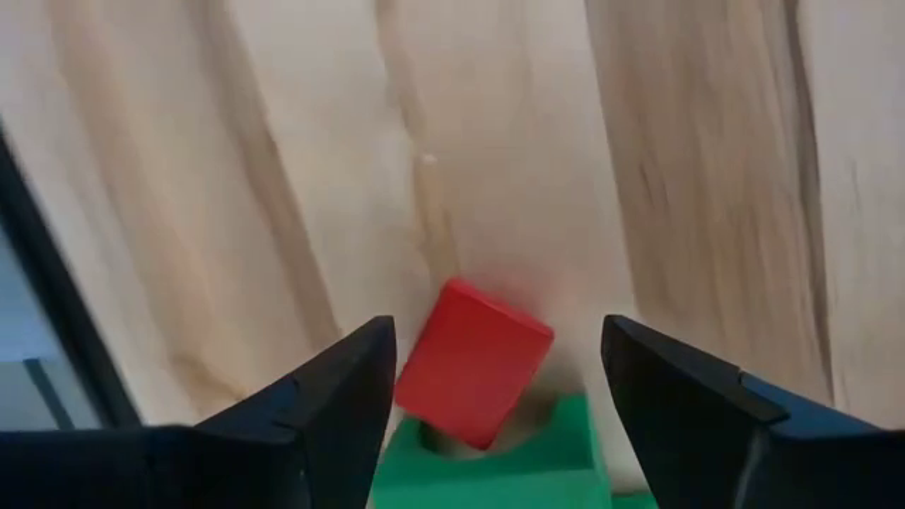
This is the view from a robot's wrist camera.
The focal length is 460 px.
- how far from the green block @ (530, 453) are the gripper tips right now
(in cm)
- 3.9 centimeters
